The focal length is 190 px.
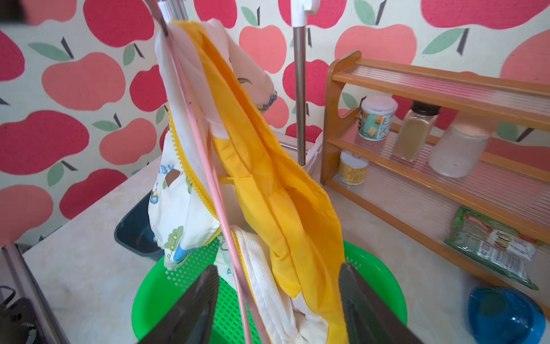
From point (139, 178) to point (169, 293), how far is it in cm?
44.4

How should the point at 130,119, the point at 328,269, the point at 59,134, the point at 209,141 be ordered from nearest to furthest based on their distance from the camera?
the point at 209,141
the point at 328,269
the point at 59,134
the point at 130,119

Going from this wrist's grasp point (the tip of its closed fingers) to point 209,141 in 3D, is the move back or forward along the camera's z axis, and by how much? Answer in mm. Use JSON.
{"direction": "forward", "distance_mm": 67}

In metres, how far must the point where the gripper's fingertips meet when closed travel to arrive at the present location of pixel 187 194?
0.197

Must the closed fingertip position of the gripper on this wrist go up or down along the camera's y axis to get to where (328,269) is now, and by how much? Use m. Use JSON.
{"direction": "down", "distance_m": 0.054}

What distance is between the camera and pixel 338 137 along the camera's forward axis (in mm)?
442

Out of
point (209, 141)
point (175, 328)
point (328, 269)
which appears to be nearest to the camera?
point (175, 328)

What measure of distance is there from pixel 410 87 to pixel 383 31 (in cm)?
24.7

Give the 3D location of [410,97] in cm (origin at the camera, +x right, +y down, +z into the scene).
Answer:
(19.7, -9.3, 28.1)

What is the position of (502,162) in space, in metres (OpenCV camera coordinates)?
(0.406, -0.005, 0.345)

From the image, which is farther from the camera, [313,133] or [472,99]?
[313,133]

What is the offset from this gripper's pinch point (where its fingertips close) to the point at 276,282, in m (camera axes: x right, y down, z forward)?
(0.000, 0.061, 0.102)

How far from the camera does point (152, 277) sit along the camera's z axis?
33.2 centimetres

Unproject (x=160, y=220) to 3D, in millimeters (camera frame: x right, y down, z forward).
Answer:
(-167, 74, 277)

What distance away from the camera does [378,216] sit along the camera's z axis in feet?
1.523

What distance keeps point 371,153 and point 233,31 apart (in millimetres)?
581

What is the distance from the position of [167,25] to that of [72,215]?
0.788 meters

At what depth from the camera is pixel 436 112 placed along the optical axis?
0.314m

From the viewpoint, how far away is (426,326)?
324 millimetres

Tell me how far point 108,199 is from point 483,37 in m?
1.014

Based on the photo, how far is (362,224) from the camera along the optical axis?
1.509 ft

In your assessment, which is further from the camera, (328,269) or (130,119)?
(130,119)

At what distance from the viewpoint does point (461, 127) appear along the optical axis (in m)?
0.300

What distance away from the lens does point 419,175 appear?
1.137ft

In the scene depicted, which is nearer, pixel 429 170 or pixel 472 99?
pixel 472 99

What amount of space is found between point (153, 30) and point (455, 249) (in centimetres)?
99.1

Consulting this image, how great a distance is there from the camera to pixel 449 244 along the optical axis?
38.6 cm
